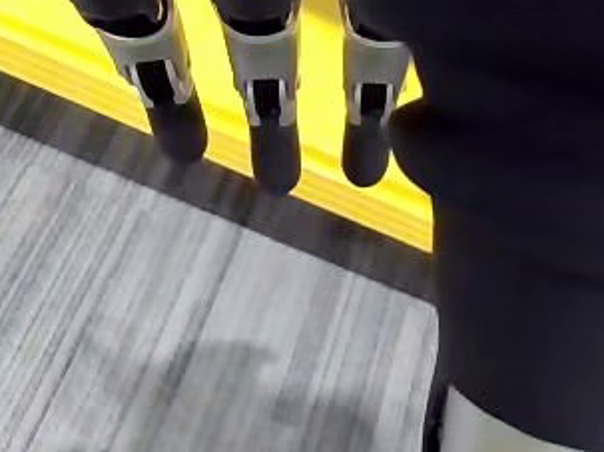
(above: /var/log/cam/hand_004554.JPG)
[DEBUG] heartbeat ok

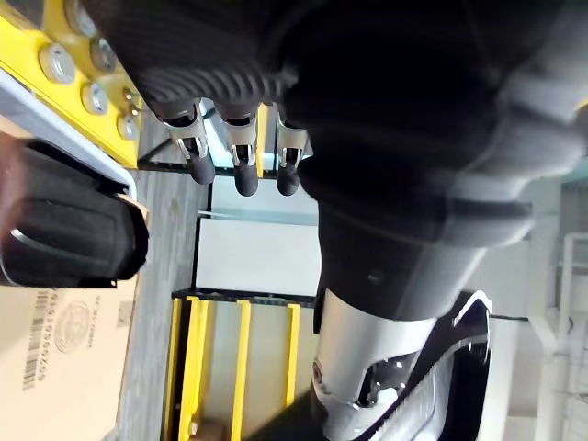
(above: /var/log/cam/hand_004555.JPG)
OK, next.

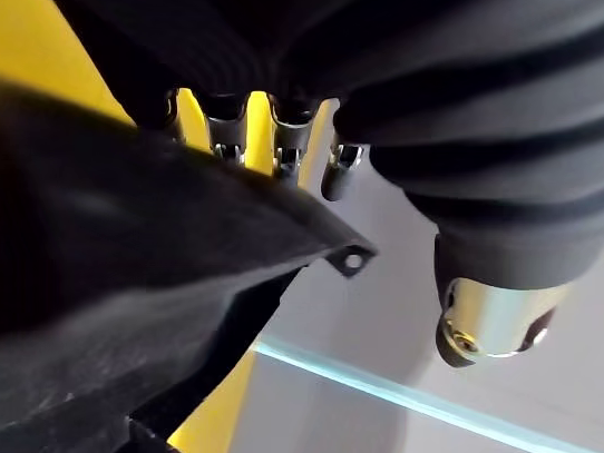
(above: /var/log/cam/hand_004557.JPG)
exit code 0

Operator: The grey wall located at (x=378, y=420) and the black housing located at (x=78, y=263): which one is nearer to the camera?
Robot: the black housing
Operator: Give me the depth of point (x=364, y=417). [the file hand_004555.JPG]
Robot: ~11.9 cm
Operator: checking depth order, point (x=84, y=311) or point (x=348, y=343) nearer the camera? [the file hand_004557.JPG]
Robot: point (x=84, y=311)
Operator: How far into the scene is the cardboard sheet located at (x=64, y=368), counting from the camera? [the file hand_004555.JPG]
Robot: ~32.6 cm
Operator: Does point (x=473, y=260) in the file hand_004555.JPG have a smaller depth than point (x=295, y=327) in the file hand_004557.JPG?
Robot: yes
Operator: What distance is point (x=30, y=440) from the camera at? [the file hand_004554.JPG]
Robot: ~56.8 cm
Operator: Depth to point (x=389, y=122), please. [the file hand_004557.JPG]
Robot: ~6.8 cm
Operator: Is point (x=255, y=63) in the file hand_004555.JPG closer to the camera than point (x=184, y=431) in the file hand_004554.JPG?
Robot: yes
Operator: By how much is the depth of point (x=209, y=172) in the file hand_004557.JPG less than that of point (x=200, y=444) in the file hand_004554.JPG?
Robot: 46.7 cm
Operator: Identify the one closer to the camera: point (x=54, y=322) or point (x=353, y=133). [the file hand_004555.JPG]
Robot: point (x=353, y=133)
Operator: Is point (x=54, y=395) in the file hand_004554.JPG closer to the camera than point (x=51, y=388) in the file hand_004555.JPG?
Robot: no
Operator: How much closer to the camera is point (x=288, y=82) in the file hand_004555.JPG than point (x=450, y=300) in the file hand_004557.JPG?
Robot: 5.6 cm
